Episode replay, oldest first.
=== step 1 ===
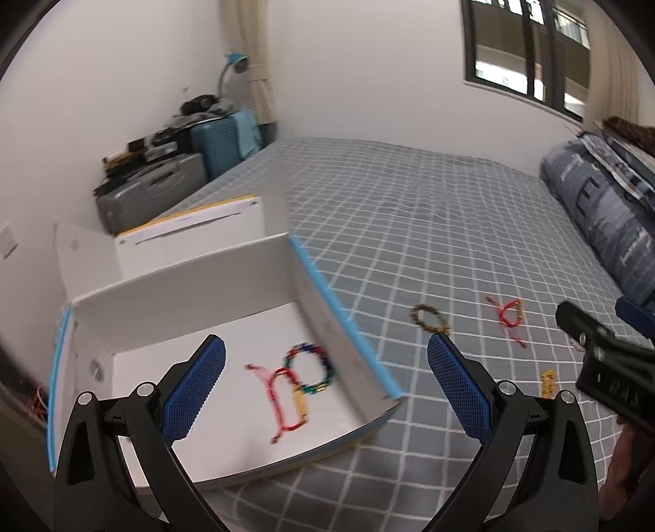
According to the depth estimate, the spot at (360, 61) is 34.9 in from the camera.
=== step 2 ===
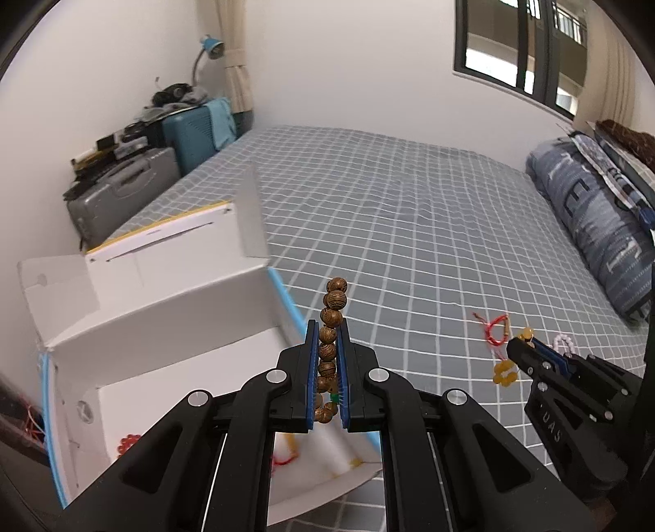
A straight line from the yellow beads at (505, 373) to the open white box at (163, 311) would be 13.5 in long.
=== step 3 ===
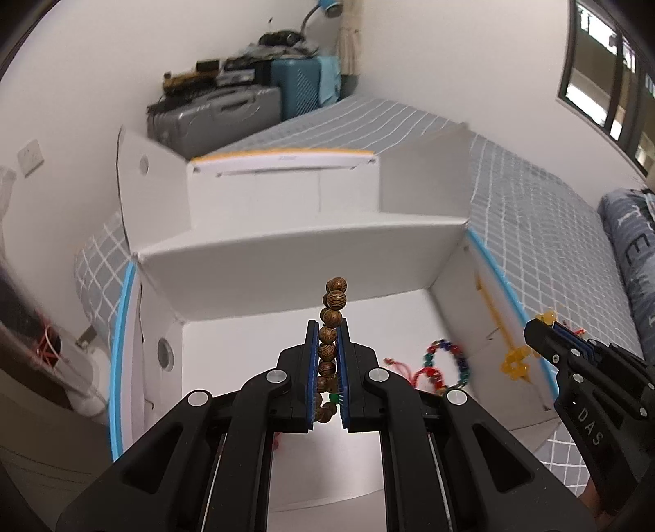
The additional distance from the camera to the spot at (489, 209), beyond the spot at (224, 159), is 7.4 in.
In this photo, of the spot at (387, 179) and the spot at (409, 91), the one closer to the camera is the spot at (387, 179).
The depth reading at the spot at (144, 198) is 7.8 in.
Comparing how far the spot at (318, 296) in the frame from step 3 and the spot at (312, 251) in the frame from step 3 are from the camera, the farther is the spot at (318, 296) in the frame from step 3.
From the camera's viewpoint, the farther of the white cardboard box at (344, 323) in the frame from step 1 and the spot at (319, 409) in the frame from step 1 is the spot at (319, 409) in the frame from step 1.
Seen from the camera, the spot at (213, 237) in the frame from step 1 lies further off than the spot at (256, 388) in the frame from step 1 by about 8.5 in.
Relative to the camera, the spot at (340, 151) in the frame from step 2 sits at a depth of 36.2 in.
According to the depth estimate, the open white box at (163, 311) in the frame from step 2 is 9.1 in from the camera.
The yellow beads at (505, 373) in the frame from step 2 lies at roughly 6.3 in from the camera.
